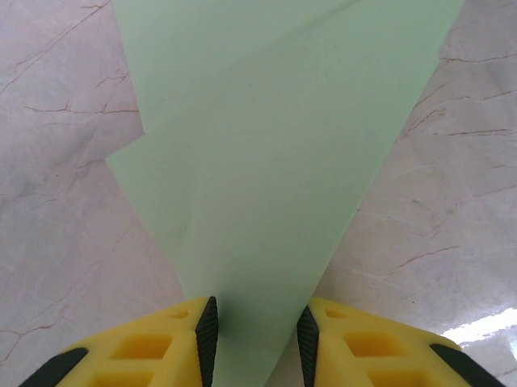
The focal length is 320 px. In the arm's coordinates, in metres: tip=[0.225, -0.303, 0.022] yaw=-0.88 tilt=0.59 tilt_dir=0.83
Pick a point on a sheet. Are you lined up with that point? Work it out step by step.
Sheet: pixel (275, 161)
Where the gripper would land: (257, 310)
Error right in the image: about 0.007 m
Error up in the image: about 0.046 m
Image right, in the arm's axes = (cos(yaw), sin(yaw)) = (cos(-0.88), sin(-0.88)) = (0.637, -0.771)
Image up, in the arm's axes = (-sin(yaw), cos(yaw)) = (0.771, 0.637)
Move = error right * image right + error up * image up = 0.007 * (0.637, -0.771) + 0.046 * (0.771, 0.637) = (0.040, 0.024) m
New position = tip + move = (0.225, -0.303) + (0.040, 0.024) = (0.265, -0.279) m
Length of the move = sqrt(0.040^2 + 0.024^2) = 0.047 m
Lined up (within 0.02 m)? 0.047 >= 0.02, so no
